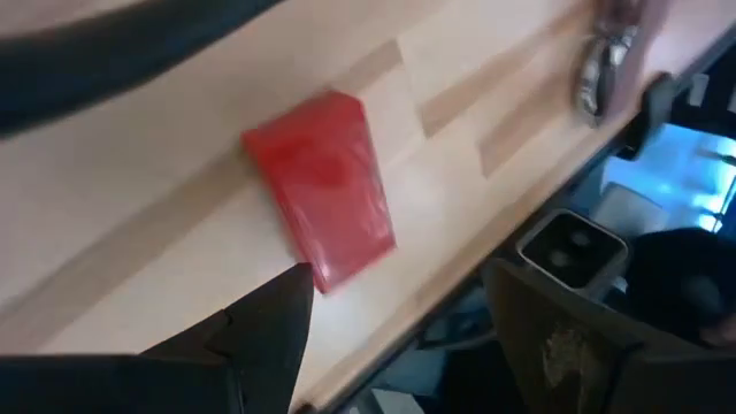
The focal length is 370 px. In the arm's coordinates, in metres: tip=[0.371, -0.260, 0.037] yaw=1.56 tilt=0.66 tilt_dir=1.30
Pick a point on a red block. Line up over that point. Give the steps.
Red block: at (326, 188)
Where the gripper would land: (349, 232)
Gap right in the image ≈ -0.008 m
Gap up in the image ≈ 0.020 m
Image right, in the arm's axes = (cos(yaw), sin(yaw)) = (cos(1.56), sin(1.56)) = (0.011, 1.000)
Image up, in the arm's axes = (-sin(yaw), cos(yaw)) = (-1.000, 0.011)
Move = gap right * image right + gap up * image up = -0.008 * (0.011, 1.000) + 0.020 * (-1.000, 0.011) = (-0.020, -0.008) m
Goal = tip + move = (0.371, -0.260) + (-0.020, -0.008) = (0.351, -0.268) m
Length of the move = sqrt((-0.020)^2 + (-0.008)^2) = 0.022 m
Lined up before moving (within 0.02 m)? 0.022 >= 0.02, so no
